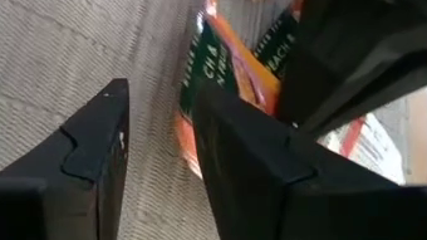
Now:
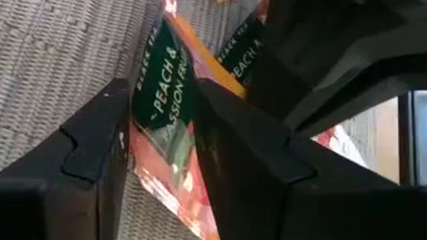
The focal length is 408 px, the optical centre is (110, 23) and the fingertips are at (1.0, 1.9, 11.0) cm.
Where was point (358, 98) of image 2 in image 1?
[388, 89]
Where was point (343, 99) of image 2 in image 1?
[373, 90]
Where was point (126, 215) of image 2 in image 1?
[176, 196]
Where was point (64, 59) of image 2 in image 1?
[120, 59]
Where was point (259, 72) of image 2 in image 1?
[291, 66]
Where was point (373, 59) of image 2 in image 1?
[403, 52]
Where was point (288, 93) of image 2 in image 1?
[321, 84]
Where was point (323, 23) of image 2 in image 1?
[354, 19]
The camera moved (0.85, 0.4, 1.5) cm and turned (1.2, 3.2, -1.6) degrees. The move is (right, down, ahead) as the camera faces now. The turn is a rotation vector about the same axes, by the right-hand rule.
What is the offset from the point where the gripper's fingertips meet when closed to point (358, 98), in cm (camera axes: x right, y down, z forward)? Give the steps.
In image 1: (388, 89)
Lens distortion: small
With the camera's turn undone = (388, 89) rotated by (-1.2, -3.2, 1.6) degrees = (355, 103)
Parallax in y = 103 - 98 = 5 px, too small to triangulate
Estimated depth ≈ 14.7 cm
Right of the camera = (x - centre x) · depth / focal length = (358 - 110) · 14.7 / 408 = 8.9 cm
Down from the camera = (y - centre y) · depth / focal length = (98 - 23) · 14.7 / 408 = 2.7 cm
Offset = (right, down, depth) - fingertips = (8.9, 2.7, 14.7) - (1.0, 1.9, 11.0) = (7.9, 0.8, 3.7) cm
Is that point where the fingertips would close? no
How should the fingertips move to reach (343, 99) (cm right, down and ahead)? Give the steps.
In image 1: (373, 90)
Lens distortion: small
With the camera's turn undone = (373, 90) rotated by (-1.2, -3.2, 1.6) degrees = (341, 103)
Parallax in y = 103 - 99 = 4 px, too small to triangulate
Estimated depth ≈ 14.8 cm
Right of the camera = (x - centre x) · depth / focal length = (343 - 110) · 14.8 / 408 = 8.5 cm
Down from the camera = (y - centre y) · depth / focal length = (99 - 23) · 14.8 / 408 = 2.8 cm
Offset = (right, down, depth) - fingertips = (8.5, 2.8, 14.8) - (1.0, 1.9, 11.0) = (7.5, 0.9, 3.8) cm
Is that point where the fingertips would close? no
